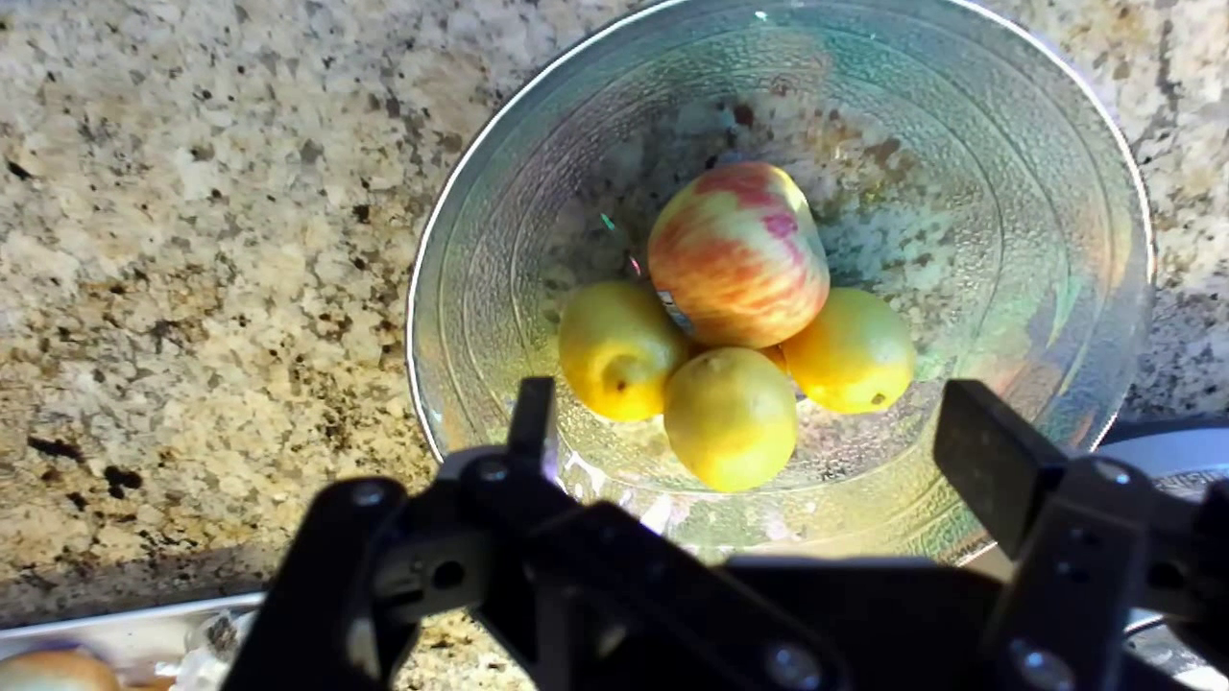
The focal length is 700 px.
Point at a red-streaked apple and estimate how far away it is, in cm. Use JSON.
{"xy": [739, 254], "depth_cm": 27.8}
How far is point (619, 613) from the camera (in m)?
0.082
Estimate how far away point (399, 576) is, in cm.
10.9
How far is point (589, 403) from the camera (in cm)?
32.9
